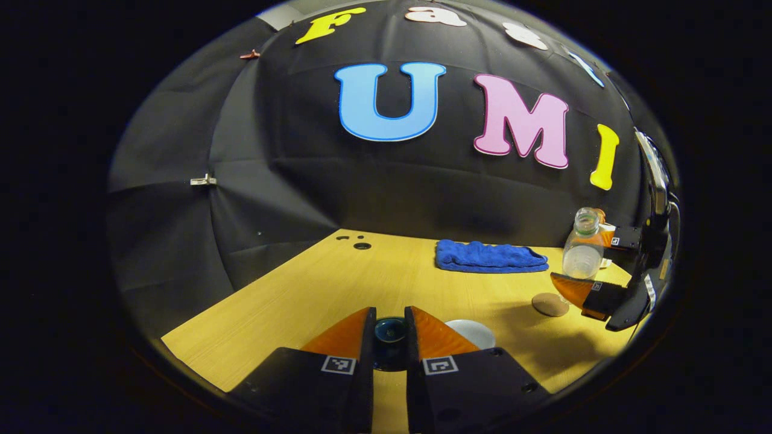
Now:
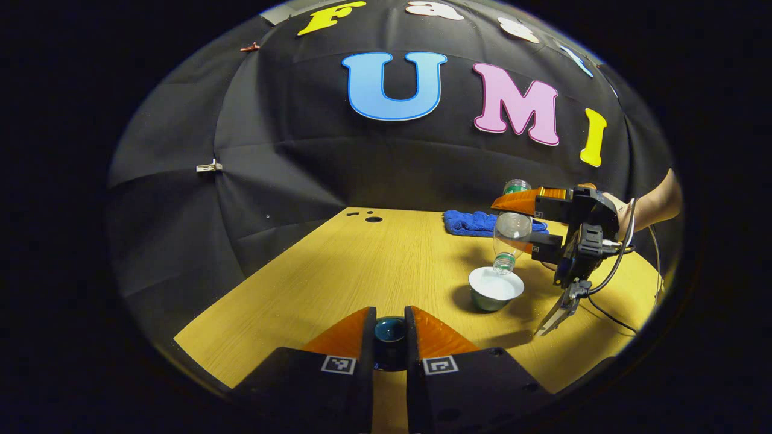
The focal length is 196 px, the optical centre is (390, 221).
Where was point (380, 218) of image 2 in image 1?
[369, 245]
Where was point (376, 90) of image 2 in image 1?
[367, 106]
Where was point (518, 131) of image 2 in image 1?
[523, 153]
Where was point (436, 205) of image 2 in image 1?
[431, 233]
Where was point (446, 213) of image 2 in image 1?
[439, 243]
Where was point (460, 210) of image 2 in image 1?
[455, 239]
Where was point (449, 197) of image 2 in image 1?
[444, 225]
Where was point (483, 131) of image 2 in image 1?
[484, 153]
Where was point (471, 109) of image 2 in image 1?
[471, 128]
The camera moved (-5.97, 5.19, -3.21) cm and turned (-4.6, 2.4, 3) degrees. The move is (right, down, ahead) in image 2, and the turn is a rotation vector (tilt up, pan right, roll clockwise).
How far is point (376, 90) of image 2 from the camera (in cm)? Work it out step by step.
Match in image 1: (367, 106)
Lens distortion: too large to triangulate
Depth: about 48.3 cm
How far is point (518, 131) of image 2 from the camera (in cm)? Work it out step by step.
Match in image 1: (523, 153)
Lens distortion: too large to triangulate
Depth: about 49.3 cm
